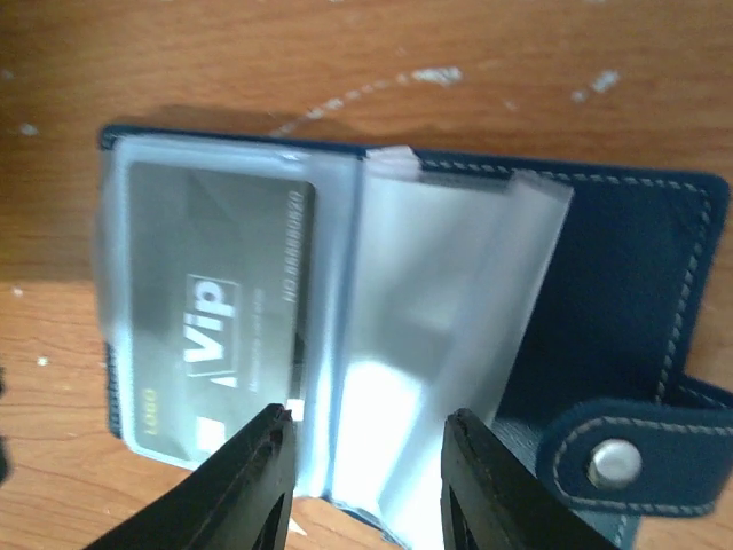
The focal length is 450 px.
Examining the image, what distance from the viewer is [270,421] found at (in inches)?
3.16

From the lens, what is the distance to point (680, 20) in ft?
0.284

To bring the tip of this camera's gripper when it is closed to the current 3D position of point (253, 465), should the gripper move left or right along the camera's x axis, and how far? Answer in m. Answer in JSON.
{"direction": "left", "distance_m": 0.018}

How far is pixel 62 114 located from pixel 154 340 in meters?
0.080

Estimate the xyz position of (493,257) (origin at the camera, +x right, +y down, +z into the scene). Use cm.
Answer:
(2.6, -0.3, 9.3)

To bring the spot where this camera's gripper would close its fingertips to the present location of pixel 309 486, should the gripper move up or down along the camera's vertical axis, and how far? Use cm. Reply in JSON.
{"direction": "down", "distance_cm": 2.7}

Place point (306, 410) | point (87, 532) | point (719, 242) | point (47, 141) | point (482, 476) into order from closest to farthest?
point (482, 476) → point (719, 242) → point (306, 410) → point (47, 141) → point (87, 532)

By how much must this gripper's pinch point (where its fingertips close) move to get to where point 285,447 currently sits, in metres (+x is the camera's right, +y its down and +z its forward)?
(-0.017, 0.001, -0.009)

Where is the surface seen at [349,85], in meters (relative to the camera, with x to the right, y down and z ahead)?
(-0.004, -0.046, 0.110)

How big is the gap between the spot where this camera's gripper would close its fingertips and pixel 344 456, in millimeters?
30

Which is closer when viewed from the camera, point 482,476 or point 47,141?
point 482,476

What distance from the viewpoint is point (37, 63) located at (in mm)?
141

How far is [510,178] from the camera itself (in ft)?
0.307

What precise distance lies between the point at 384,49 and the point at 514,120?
0.035 meters

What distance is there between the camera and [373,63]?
0.107m

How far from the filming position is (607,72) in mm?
92

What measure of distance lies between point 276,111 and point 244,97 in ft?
0.034

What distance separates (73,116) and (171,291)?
0.070 meters

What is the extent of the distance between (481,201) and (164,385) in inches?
4.02

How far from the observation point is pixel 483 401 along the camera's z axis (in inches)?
3.99

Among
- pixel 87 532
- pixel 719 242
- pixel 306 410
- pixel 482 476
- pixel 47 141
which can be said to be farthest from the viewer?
pixel 87 532

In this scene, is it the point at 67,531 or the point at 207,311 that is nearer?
the point at 207,311

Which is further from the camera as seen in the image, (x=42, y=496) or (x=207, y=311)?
(x=42, y=496)

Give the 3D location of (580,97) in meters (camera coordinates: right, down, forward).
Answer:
(0.046, -0.037, 0.095)

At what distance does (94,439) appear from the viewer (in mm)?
167

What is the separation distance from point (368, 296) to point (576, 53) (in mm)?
69

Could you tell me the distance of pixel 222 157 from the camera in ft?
0.359
